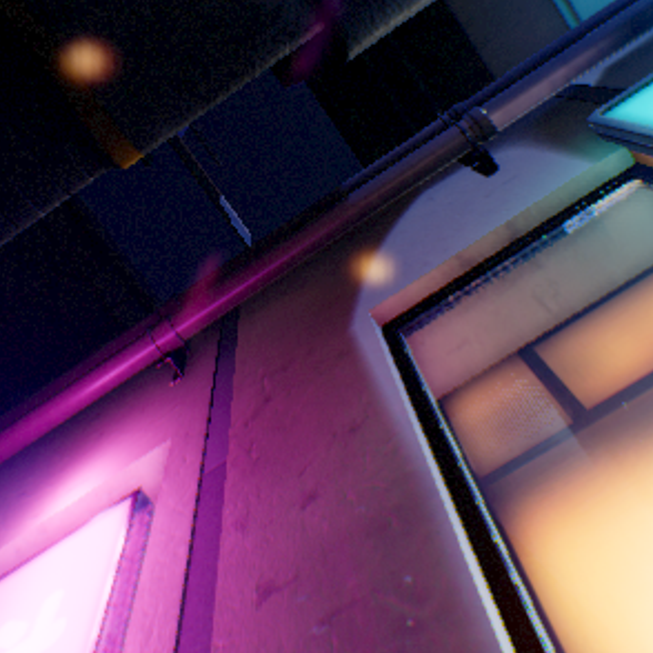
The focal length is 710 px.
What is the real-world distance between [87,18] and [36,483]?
539 cm

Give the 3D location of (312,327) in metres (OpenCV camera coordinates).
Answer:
(-0.10, -0.02, 4.38)

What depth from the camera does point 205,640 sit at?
2.69 meters

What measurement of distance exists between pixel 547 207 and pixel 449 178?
1.24 metres

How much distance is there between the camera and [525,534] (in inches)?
124

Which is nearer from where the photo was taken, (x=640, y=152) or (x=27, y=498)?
(x=640, y=152)

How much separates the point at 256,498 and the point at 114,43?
21.2ft

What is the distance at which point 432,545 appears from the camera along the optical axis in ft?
7.95

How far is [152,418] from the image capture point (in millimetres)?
4734

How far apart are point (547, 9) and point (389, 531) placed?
824 centimetres

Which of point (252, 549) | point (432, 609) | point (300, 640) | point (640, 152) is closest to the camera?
point (432, 609)

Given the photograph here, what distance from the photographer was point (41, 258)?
67.3 ft

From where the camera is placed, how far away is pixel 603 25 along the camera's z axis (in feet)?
14.8

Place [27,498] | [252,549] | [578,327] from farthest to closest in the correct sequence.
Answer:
[27,498] → [578,327] → [252,549]

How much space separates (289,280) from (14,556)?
2515 millimetres

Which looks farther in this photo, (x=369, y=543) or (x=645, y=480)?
(x=645, y=480)

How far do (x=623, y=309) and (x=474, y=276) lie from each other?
0.75m

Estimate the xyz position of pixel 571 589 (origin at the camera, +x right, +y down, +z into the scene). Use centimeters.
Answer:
(84, 88, 285)

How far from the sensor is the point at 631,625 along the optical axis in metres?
2.63

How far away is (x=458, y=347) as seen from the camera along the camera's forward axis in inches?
167

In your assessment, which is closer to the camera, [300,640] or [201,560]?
[300,640]

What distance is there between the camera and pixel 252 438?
369 centimetres

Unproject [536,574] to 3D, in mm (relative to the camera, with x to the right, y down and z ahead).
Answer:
(754, 874, 2987)
